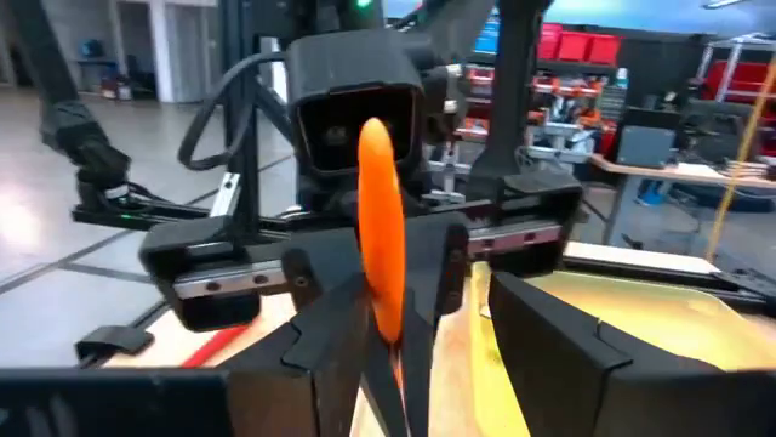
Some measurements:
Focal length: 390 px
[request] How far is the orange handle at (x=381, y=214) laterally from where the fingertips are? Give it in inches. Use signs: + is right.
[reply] -0.5
